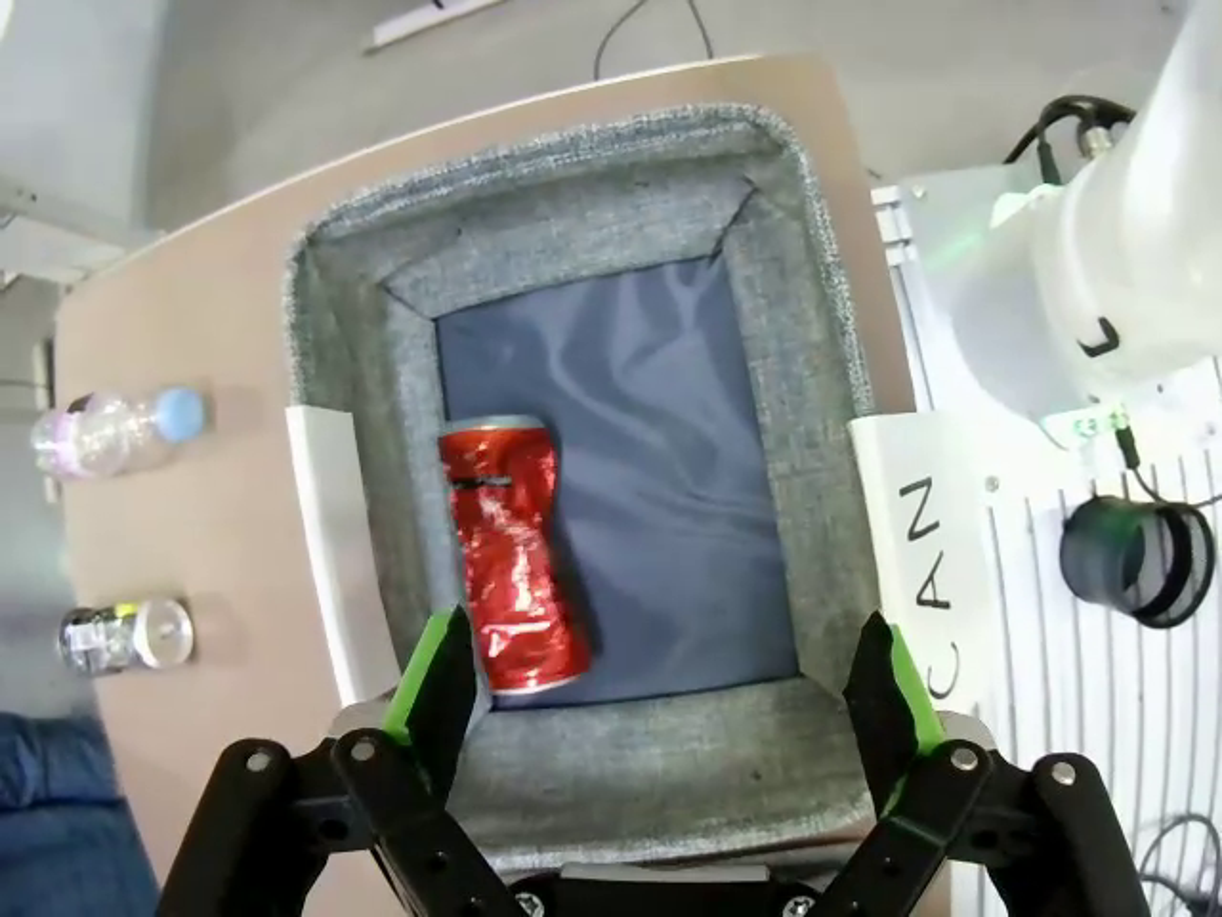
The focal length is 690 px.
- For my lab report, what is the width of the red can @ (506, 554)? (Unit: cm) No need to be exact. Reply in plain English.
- The width across the red can @ (506, 554) works out to 4cm.
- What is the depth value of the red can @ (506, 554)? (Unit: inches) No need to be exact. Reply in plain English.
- The camera sees the red can @ (506, 554) at a depth of 12in.
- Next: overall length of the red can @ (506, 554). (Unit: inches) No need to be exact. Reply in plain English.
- Based on the photo, the length of the red can @ (506, 554) is estimated at 5in.
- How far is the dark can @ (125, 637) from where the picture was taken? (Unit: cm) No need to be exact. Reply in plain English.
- From where the picture was taken, the dark can @ (125, 637) is about 36cm away.
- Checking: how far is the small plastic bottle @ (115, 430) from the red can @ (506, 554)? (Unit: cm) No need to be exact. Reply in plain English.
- Measured in 3D, the distance from the small plastic bottle @ (115, 430) to the red can @ (506, 554) is 29cm.
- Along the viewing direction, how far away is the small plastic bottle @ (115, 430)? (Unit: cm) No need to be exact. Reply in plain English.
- Looking through the camera, the small plastic bottle @ (115, 430) is about 37cm away.
